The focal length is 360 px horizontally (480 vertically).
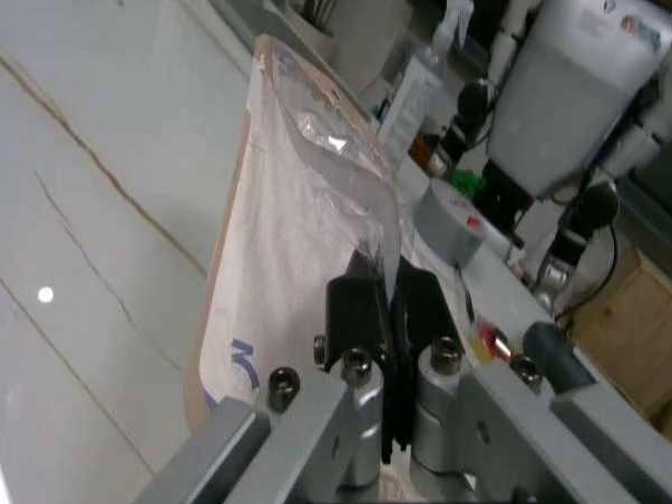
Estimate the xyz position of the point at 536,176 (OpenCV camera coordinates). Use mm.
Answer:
(375, -105, 673)

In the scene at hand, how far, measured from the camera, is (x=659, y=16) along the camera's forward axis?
0.584m

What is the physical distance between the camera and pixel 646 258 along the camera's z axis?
1.693m

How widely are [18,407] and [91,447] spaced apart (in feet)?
0.114

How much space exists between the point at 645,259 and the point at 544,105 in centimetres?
150.7

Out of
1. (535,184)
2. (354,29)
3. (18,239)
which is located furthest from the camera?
(354,29)

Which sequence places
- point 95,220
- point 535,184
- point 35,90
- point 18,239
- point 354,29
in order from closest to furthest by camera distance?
point 18,239 → point 95,220 → point 35,90 → point 535,184 → point 354,29

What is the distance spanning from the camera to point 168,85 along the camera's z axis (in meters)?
0.408

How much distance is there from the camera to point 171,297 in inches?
9.61

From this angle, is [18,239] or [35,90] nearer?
[18,239]

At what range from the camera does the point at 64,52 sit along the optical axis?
1.125ft

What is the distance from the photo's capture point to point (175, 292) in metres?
0.247

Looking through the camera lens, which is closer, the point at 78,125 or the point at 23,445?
the point at 23,445

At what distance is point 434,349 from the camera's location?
9.1cm

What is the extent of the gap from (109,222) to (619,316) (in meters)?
2.014

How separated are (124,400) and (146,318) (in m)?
0.045

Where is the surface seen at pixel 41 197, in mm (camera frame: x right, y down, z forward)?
(-194, -27, 237)

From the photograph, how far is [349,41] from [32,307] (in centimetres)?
275.6

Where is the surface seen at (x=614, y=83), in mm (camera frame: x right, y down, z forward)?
(464, -210, 599)

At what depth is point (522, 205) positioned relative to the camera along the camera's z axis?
0.715 metres

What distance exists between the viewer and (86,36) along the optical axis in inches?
14.95

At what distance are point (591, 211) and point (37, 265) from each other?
2.624ft

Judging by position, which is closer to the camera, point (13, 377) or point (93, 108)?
point (13, 377)
